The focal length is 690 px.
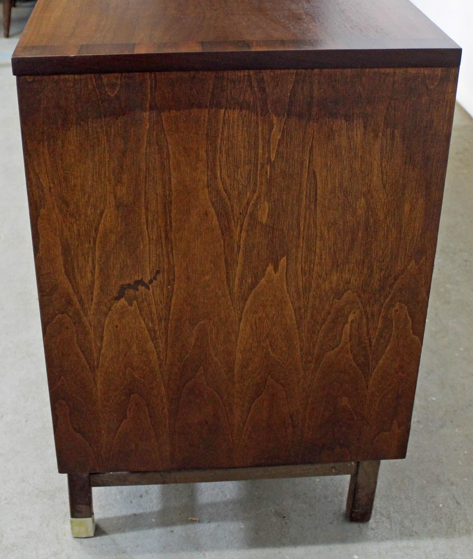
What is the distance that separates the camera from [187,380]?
102 cm

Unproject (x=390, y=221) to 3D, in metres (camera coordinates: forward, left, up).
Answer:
(0.92, -0.20, 0.08)

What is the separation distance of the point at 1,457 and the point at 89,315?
1.82 ft

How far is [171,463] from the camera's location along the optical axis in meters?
1.09

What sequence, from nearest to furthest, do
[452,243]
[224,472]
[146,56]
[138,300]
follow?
[146,56] < [138,300] < [224,472] < [452,243]

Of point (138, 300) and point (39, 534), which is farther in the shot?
point (39, 534)

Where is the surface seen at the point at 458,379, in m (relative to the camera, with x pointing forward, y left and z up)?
(1.58, -0.51, -0.23)

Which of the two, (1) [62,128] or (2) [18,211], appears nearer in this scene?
(1) [62,128]

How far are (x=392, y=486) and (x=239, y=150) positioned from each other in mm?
764

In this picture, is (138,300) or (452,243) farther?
(452,243)

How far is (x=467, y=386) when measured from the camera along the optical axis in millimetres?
1557

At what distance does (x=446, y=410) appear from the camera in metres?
1.49

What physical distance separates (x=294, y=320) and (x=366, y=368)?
14 cm

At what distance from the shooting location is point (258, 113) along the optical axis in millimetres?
841

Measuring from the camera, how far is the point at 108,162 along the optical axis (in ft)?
2.81

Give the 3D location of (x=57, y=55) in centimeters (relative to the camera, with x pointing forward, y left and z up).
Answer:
(79, 20, 26)

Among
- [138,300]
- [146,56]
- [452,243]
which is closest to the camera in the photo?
[146,56]

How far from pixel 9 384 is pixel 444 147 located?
3.53 ft

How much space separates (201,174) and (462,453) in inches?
33.8

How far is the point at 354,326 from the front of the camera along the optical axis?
99cm

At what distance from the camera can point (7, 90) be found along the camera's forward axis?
318 centimetres

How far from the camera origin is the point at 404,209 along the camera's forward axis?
35.9 inches

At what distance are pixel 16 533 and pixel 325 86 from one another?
2.96 ft
